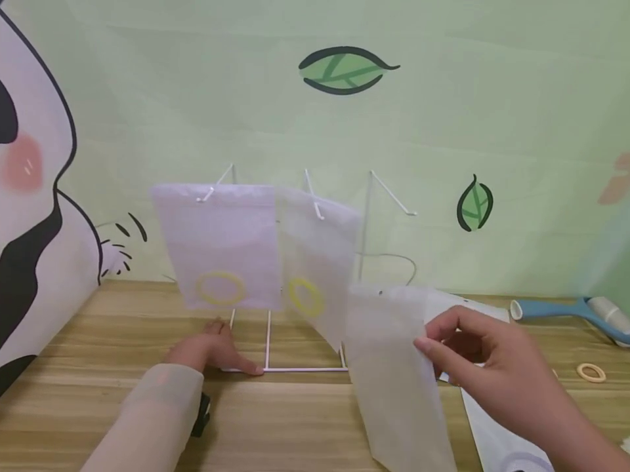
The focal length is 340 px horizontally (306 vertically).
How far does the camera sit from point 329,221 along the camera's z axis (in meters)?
0.426

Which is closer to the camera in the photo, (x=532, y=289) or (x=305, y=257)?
(x=305, y=257)

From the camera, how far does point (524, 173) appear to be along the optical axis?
0.577 meters

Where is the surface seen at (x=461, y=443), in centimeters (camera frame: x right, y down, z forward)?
(17.6, 27.9, 41.3)

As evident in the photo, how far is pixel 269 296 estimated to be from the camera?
0.529 m

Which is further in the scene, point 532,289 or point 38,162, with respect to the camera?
point 532,289

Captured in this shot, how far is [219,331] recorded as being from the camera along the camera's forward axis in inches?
21.51

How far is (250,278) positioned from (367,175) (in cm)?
27.1

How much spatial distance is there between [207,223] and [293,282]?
0.182 meters

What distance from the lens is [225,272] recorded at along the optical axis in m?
0.505

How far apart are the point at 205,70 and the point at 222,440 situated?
54.1cm

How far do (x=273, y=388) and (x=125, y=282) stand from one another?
0.398 meters

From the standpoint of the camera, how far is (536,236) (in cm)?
64.1

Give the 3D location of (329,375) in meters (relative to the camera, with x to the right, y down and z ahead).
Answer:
(0.022, 0.240, 0.527)

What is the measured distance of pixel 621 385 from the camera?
21.14 inches

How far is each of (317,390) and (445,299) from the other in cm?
35.5

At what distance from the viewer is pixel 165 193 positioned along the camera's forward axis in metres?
0.440

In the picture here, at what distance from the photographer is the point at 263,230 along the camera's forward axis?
0.464 m

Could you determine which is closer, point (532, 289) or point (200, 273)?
point (200, 273)

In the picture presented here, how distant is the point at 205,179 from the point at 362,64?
31.2cm

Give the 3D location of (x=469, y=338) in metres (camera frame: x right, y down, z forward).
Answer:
(0.129, 0.096, 0.287)
